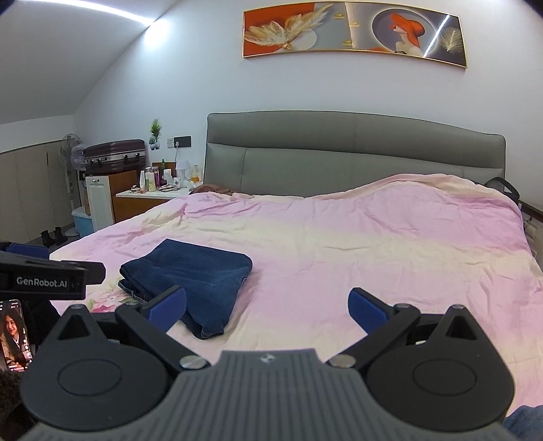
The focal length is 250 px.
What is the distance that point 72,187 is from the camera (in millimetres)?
2159

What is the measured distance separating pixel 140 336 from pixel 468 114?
5.259ft

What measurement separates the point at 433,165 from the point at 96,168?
2313 mm

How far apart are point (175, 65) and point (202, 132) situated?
0.638 metres

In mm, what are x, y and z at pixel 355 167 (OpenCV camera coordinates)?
(409, -282, 1185)

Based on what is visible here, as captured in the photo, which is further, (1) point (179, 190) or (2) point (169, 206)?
(1) point (179, 190)

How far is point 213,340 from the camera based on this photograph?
15.58 inches

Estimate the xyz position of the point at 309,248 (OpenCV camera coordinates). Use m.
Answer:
(0.106, 0.069, 0.723)

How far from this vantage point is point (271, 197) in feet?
4.179

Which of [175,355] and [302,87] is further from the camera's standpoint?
[302,87]

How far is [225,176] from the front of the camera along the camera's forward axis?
4.849 ft

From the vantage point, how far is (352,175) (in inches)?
46.69

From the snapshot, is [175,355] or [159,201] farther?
[159,201]

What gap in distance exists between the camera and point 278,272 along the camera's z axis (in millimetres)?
626

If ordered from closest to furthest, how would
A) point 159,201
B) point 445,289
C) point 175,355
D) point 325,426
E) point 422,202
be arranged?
point 325,426, point 175,355, point 445,289, point 422,202, point 159,201

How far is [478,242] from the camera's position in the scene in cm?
64.8

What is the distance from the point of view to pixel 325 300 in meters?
0.514

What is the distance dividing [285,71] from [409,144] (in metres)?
0.844

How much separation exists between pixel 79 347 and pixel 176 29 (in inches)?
88.84

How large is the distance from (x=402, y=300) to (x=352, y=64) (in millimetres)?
1290

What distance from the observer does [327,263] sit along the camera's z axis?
2.144 feet

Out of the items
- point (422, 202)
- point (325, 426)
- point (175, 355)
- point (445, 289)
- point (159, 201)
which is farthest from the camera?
point (159, 201)

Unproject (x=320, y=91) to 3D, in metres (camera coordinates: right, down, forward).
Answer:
(0.278, -0.767, 1.299)
